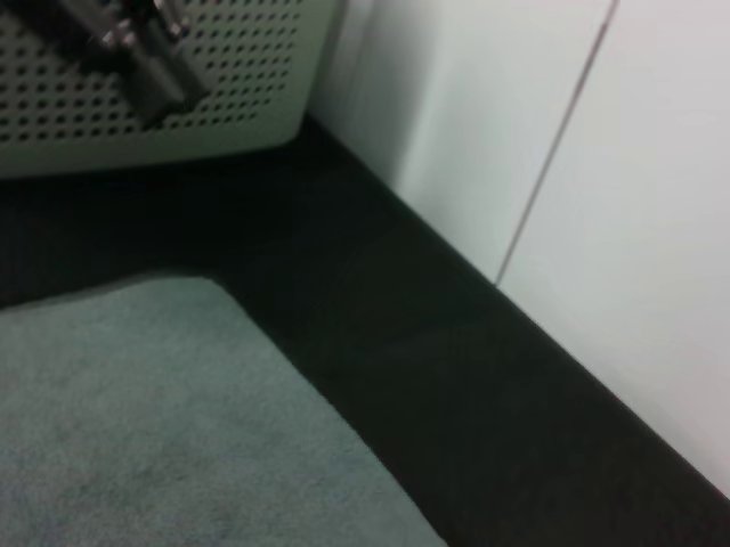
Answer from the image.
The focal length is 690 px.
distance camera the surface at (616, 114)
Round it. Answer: The surface at (616, 114) sits about 41cm away.
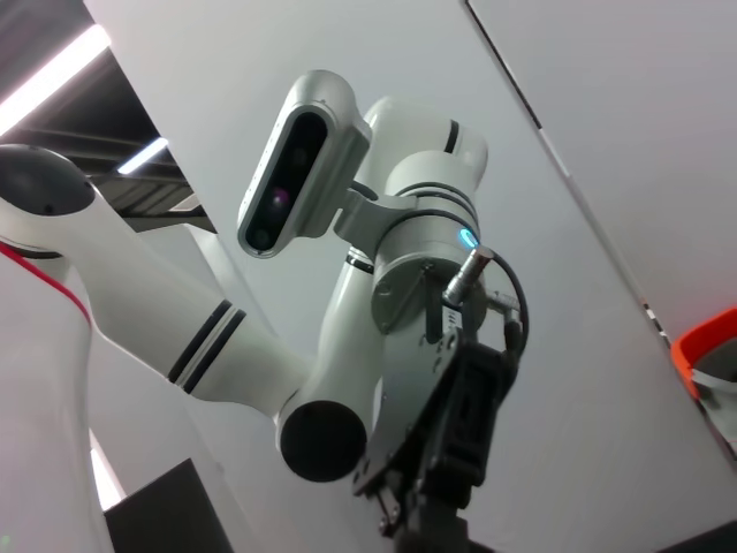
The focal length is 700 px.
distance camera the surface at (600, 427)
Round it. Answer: The surface at (600, 427) sits about 70cm away.
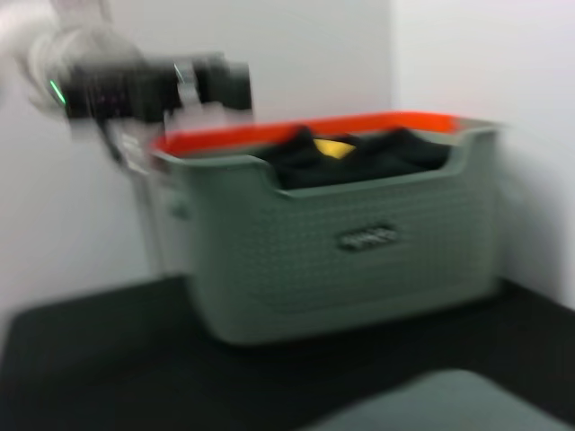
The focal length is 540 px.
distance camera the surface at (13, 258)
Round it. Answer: The surface at (13, 258) sits about 68cm away.
